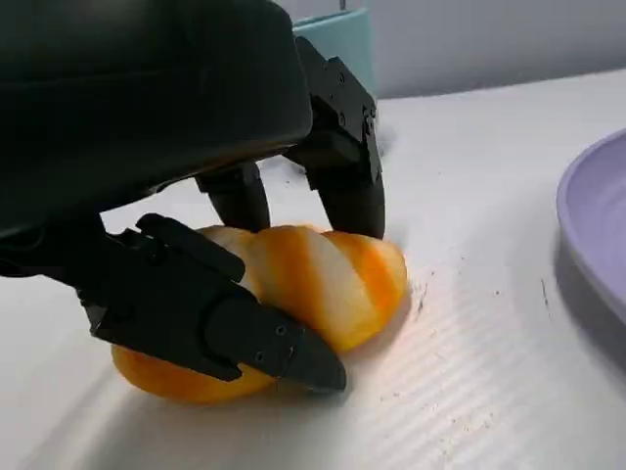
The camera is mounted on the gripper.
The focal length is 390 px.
> Which is at less depth: pixel [457, 151] or pixel [607, 37]?
A: pixel [457, 151]
B: pixel [607, 37]
A
> I'd like the distance from the camera to pixel [502, 94].
A: 55 cm
B: 28 cm
C: 39 cm
B
> For the log: distance between pixel [423, 428] and pixel [457, 151]?
A: 28 cm
B: 17 cm
C: 6 cm
D: 10 cm
B
> 14 cm: is pixel [353, 434] farther than that from the camera?
A: Yes
B: No
B
> distance camera pixel [517, 400]
A: 6 cm
B: 9 cm
B
> Please tell me the depth of pixel [423, 428] as seen from the camera.
A: 3 cm
B: 9 cm
C: 5 cm
B
> Please compute the straight-line distance between pixel [353, 434] and pixel [607, 37].
A: 35 cm
B: 11 cm
C: 20 cm
A
> Estimate the true distance between pixel [502, 94] and pixel [7, 347].
A: 67 cm
B: 33 cm
C: 47 cm
B
